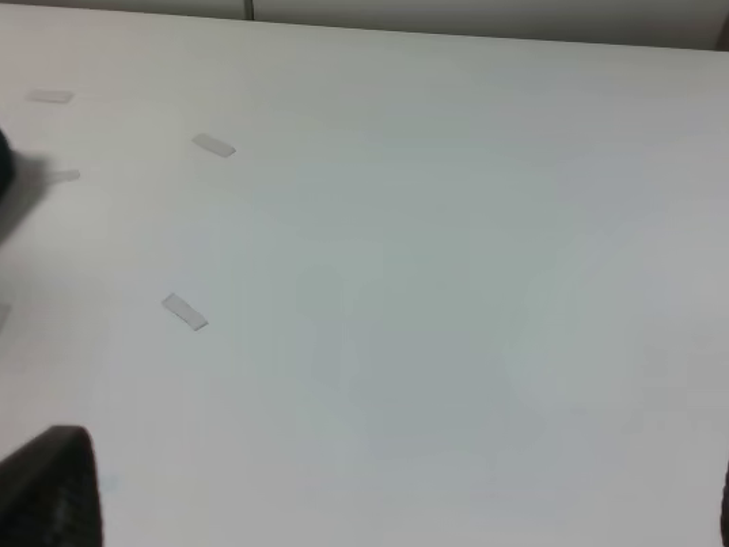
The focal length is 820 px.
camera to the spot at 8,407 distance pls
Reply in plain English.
In camera coordinates, the spot at 8,407 has a depth of 431 millimetres.

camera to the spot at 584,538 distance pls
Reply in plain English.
In camera coordinates, the spot at 584,538 has a depth of 391 millimetres.

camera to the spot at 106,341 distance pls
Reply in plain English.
In camera coordinates, the spot at 106,341 has a depth of 459 millimetres.

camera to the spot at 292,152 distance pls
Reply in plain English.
In camera coordinates, the spot at 292,152 has a depth of 566 millimetres.

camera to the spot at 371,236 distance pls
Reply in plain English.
In camera coordinates, the spot at 371,236 has a depth of 516 millimetres.

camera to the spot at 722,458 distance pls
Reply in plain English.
In camera coordinates, the spot at 722,458 has a depth of 420 millimetres.

